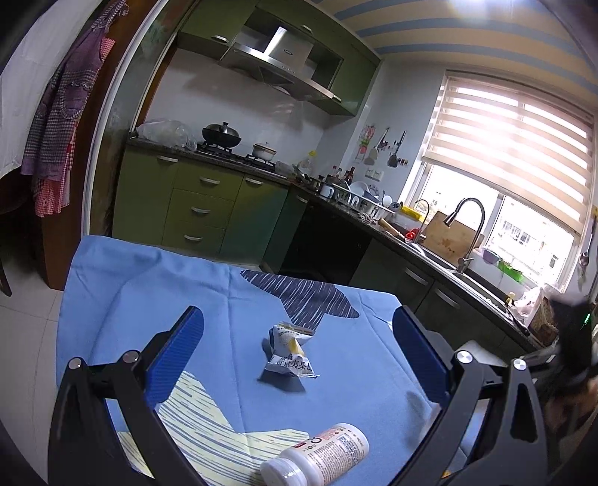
What's the camera depth reading for the spot at column 412, row 190, in centimetres?
162.4 cm
how about the spot at column 477, row 162, is it farther than 200 cm from the camera
No
How far does the spot at column 316, row 351 lie from the point of view of this shot, in centimetres?
29.0 cm
Could you check if the spot at column 319, row 318 is closer to the camera than 50 cm?
Yes
is the spot at column 285, row 104 nearer to camera compared to the spot at column 175, row 390
No
What's the z-distance of the spot at column 414, row 205 from the camera, in centimetres?
157.9 cm
